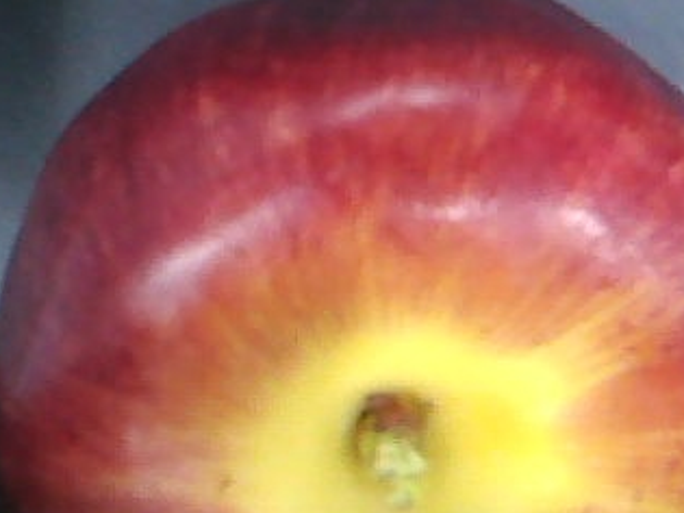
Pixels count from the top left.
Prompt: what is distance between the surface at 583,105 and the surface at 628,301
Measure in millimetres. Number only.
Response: 17

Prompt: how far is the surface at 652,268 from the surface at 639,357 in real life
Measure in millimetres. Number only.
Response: 8

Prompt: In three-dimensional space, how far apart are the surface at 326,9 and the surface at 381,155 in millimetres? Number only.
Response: 18

